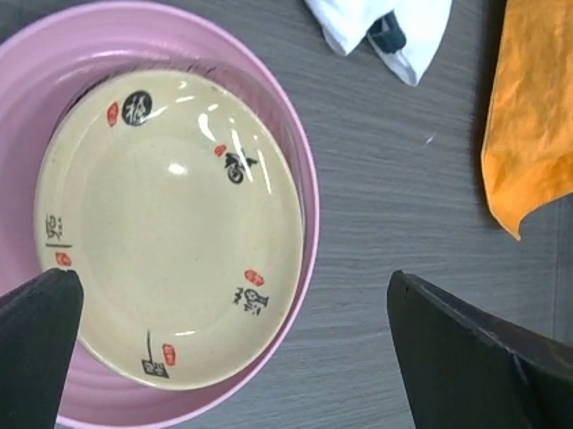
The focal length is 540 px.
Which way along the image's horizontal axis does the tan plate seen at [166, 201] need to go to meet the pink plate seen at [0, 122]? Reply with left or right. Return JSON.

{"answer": "left"}

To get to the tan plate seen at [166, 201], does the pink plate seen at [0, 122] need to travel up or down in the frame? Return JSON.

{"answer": "down"}

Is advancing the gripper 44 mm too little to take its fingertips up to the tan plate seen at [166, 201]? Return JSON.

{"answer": true}

